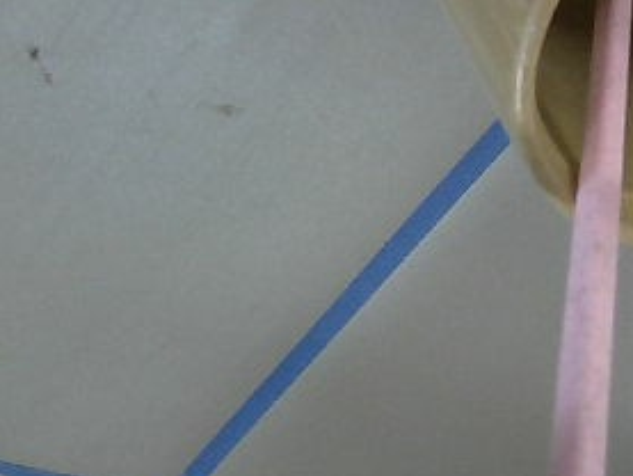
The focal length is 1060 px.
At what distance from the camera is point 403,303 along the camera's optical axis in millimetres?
368

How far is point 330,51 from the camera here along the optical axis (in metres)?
0.297

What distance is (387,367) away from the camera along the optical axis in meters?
0.389

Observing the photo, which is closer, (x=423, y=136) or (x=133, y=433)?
(x=423, y=136)

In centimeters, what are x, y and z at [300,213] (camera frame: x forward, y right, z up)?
(33.4, -0.5, 0.7)

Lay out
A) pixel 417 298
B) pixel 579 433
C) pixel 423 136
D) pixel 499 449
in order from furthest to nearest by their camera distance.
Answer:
1. pixel 499 449
2. pixel 417 298
3. pixel 423 136
4. pixel 579 433

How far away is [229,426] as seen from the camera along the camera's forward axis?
0.395m

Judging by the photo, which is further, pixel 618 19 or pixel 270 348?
pixel 270 348

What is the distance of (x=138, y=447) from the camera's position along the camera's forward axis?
393 millimetres

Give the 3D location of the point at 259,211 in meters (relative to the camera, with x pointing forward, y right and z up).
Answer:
(0.331, -0.017, 0.008)

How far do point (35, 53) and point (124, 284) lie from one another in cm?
8.5

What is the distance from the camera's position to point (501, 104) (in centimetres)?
16.6

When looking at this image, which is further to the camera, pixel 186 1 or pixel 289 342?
pixel 289 342

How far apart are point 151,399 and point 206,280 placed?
56mm

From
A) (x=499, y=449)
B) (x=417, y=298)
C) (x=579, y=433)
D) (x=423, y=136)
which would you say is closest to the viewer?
(x=579, y=433)

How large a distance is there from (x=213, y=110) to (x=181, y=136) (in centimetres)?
1.2

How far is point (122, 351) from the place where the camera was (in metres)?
0.361

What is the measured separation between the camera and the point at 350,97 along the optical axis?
1.012 ft

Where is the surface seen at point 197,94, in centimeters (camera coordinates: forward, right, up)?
(30.0, -3.2, 4.0)

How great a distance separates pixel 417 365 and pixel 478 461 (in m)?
0.072

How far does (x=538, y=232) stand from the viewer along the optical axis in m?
0.357

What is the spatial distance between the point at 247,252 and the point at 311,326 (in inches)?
1.64

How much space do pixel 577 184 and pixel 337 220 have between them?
17.0cm
